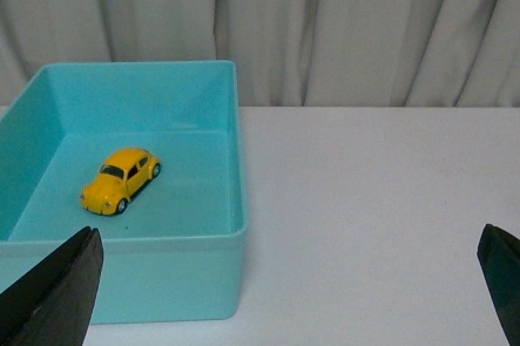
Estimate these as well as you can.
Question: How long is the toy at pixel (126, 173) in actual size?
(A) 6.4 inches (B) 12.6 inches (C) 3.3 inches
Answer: C

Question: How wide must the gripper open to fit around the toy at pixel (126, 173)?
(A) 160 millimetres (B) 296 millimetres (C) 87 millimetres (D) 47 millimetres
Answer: D

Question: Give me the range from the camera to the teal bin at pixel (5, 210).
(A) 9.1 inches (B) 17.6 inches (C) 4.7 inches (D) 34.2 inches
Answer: B

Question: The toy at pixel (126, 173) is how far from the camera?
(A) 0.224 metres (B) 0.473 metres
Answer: B

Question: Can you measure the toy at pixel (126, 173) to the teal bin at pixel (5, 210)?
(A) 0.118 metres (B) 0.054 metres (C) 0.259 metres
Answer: A

